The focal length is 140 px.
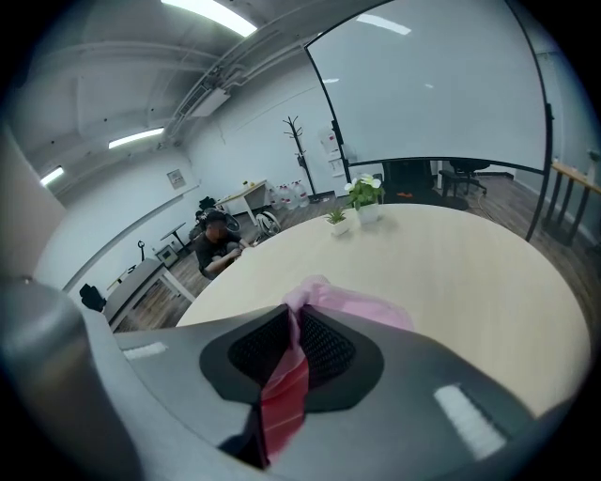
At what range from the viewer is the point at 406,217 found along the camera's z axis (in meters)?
0.376

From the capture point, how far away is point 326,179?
105.82 inches

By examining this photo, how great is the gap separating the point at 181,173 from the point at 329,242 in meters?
5.171

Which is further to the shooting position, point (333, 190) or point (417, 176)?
point (333, 190)

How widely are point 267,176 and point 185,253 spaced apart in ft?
9.854

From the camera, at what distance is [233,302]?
33.3cm

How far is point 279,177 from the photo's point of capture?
302.2cm

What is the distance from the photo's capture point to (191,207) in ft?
12.473

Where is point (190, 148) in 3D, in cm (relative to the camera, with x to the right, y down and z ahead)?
(-332.6, -271.0, 335.7)

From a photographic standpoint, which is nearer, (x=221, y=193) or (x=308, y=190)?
(x=308, y=190)

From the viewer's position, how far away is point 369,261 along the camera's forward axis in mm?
300

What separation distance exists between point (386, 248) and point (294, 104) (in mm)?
3029

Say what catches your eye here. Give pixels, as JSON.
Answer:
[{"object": "fabric", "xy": [347, 305]}]

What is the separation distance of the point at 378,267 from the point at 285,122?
10.044 feet

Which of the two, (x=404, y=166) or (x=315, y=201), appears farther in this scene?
(x=315, y=201)

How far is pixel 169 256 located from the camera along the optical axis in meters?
2.851

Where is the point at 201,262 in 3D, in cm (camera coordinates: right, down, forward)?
(-90.2, 24.6, 117.4)

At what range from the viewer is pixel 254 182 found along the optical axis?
333.2cm
